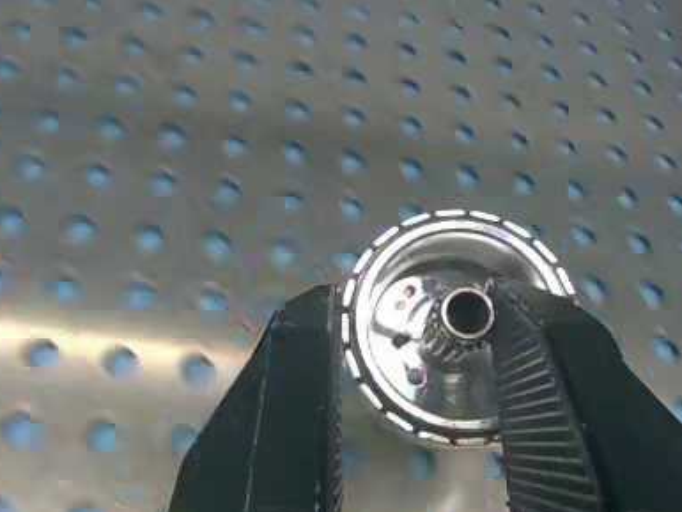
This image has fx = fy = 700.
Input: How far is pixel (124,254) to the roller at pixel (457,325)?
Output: ~9.4 centimeters.
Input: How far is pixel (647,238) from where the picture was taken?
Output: ~20.6 centimeters.
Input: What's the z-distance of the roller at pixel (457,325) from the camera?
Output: ~10.9 centimeters.
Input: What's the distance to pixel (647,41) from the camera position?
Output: ~25.9 centimeters.
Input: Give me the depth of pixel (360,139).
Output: ~20.4 centimeters.
